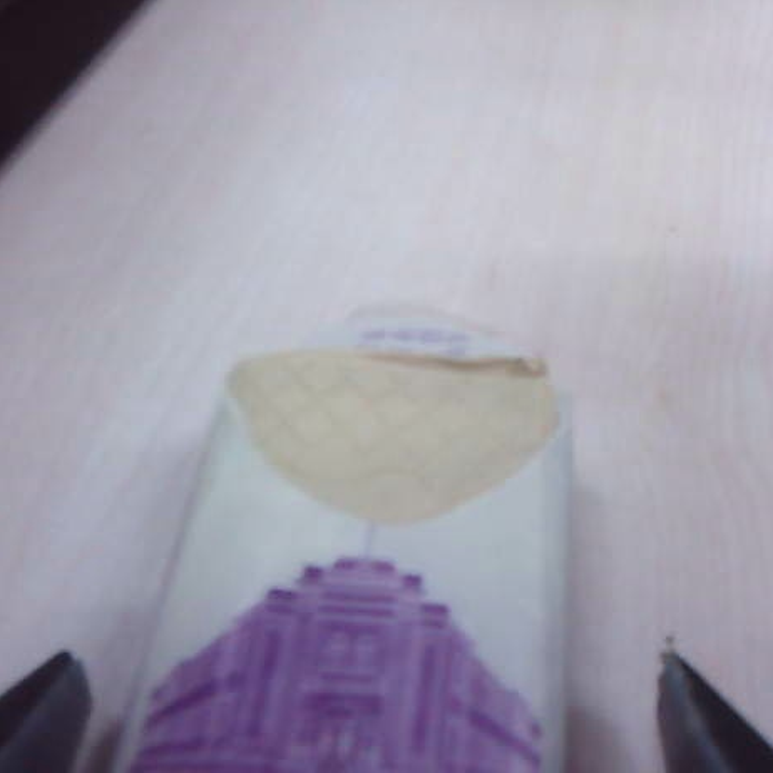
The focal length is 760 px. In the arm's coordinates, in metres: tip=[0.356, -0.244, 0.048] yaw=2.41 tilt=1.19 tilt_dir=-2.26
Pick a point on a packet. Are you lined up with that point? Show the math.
Packet: at (365, 604)
Spot straight below the gripper: (364, 677)
Error right in the picture: about 0.001 m
Error up in the picture: about 0.005 m
Picture right, in the arm's axes = (cos(yaw), sin(yaw)) = (cos(2.41), sin(2.41)) = (-0.744, 0.668)
Picture up, in the arm's axes = (-sin(yaw), cos(yaw)) = (-0.668, -0.744)
Move = error right * picture right + error up * picture up = 0.001 * (-0.744, 0.668) + 0.005 * (-0.668, -0.744) = (-0.004, -0.003) m
New position = tip + move = (0.356, -0.244) + (-0.004, -0.003) = (0.352, -0.247) m
Distance to move = sqrt((-0.004)^2 + (-0.003)^2) = 0.005 m
Lined up (within 0.02 m)? 0.005 < 0.02, so yes
